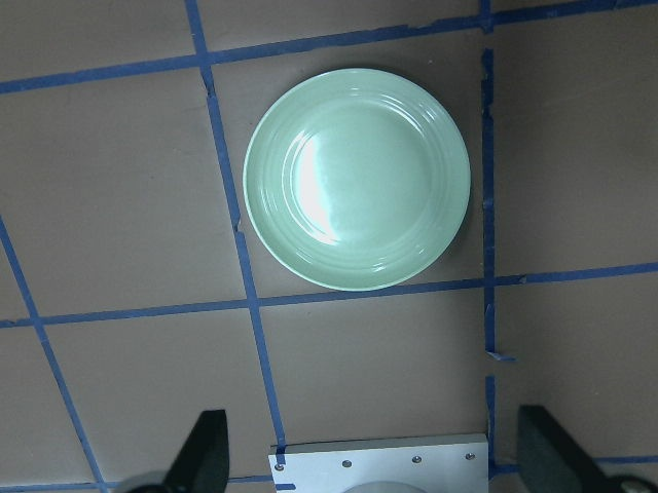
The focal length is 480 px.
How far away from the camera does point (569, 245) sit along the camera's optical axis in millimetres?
454

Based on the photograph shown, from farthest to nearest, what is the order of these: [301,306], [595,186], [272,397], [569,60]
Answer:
[272,397] → [301,306] → [595,186] → [569,60]

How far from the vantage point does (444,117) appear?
15.95 inches

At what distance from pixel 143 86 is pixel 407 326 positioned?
0.340 meters

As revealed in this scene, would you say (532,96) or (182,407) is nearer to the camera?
(532,96)

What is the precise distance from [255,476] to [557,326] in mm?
392

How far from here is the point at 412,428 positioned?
0.542m

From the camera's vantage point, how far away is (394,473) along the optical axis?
0.550 m

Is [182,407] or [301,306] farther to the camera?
[182,407]

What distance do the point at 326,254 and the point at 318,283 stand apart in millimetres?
30

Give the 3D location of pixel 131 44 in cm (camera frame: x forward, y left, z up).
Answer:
(40.9, 17.2, 17.5)

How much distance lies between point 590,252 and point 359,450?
0.325 m

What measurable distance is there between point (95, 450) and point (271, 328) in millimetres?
288

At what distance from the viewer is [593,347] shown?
49.2 centimetres

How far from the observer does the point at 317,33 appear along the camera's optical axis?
39.8 centimetres

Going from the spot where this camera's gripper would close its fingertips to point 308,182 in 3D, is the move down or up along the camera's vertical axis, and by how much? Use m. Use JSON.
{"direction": "up", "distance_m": 0.119}

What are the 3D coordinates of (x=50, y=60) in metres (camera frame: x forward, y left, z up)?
(0.417, 0.247, 0.166)

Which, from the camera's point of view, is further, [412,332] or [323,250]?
[412,332]

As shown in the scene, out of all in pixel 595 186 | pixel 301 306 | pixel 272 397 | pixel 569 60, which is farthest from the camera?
pixel 272 397

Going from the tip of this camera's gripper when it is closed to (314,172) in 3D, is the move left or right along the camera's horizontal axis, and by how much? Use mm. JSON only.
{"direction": "left", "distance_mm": 29}

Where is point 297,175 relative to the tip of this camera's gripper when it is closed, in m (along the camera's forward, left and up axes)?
(0.279, 0.044, 0.125)

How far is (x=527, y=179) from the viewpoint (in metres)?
0.433

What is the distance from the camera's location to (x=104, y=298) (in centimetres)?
50.3

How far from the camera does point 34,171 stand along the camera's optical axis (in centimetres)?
45.5

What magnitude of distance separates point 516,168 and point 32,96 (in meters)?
0.442

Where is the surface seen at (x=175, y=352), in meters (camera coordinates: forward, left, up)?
(0.523, 0.172, -0.115)

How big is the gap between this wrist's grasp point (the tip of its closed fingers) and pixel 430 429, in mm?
421
